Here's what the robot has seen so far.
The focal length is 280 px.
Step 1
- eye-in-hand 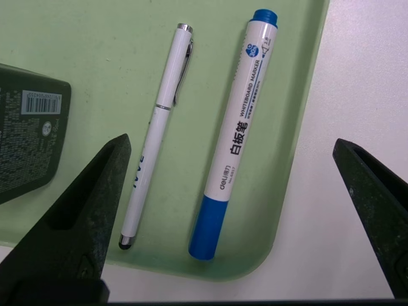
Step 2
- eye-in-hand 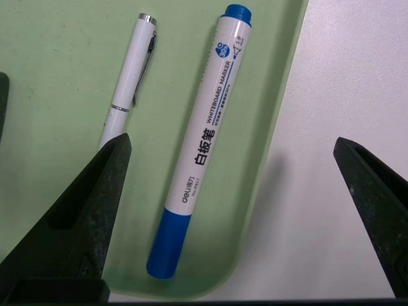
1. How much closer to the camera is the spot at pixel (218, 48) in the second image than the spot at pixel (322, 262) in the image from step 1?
4.6 centimetres
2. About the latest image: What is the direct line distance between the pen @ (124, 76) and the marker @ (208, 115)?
4.5 centimetres
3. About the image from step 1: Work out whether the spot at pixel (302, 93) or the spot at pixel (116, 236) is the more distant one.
The spot at pixel (116, 236)
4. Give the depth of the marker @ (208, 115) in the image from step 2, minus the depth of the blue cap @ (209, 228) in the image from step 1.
-2.5 centimetres
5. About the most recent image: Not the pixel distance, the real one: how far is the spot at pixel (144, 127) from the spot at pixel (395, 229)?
11.7 centimetres
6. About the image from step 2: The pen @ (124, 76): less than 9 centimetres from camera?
No
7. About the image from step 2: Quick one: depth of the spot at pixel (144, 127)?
14.6 centimetres
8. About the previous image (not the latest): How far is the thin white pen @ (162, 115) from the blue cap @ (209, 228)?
7.0 centimetres
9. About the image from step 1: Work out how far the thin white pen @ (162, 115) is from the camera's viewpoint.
15.7 centimetres
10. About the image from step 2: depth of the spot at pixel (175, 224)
14.1 centimetres
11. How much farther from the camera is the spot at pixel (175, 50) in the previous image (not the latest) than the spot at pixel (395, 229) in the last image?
7.3 centimetres
